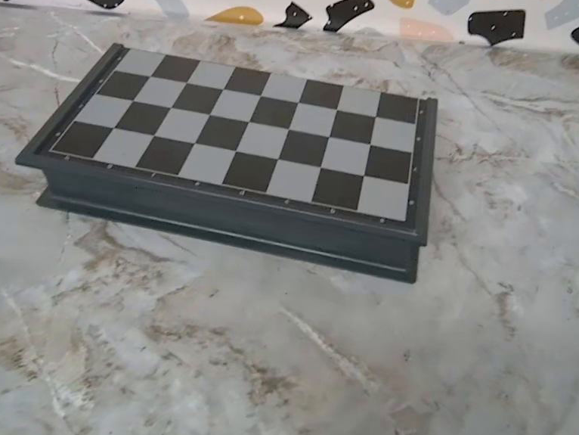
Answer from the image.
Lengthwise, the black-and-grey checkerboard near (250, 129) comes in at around 8.6in.
